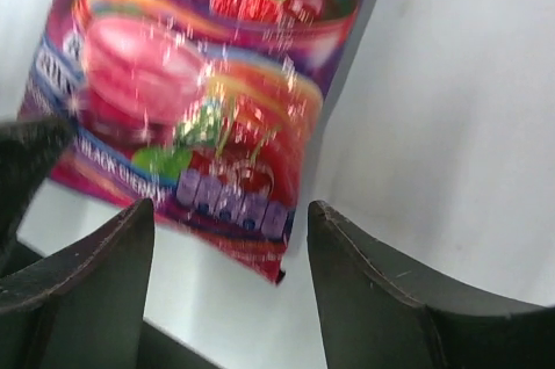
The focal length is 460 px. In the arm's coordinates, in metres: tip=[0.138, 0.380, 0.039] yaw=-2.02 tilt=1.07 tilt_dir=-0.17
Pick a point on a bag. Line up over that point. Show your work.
Bag: pixel (206, 5)
Going straight down, the gripper lands at: (234, 213)
Offset right in the image ≈ -0.001 m
Offset up in the image ≈ 0.067 m
Image right, in the arm's axes = (cos(yaw), sin(yaw)) = (cos(-2.02), sin(-2.02)) = (-0.434, -0.901)
Image up, in the arm's axes = (-sin(yaw), cos(yaw)) = (0.901, -0.434)
Move = offset right · image right + offset up · image up = -0.001 · (-0.434, -0.901) + 0.067 · (0.901, -0.434) = (0.061, -0.028) m
New position = tip + move = (0.138, 0.380) + (0.061, -0.028) = (0.199, 0.352) m
Distance to move = √(0.061² + (-0.028)²) = 0.067 m
Lined up already (within 0.02 m)? 0.067 ≥ 0.02, so no
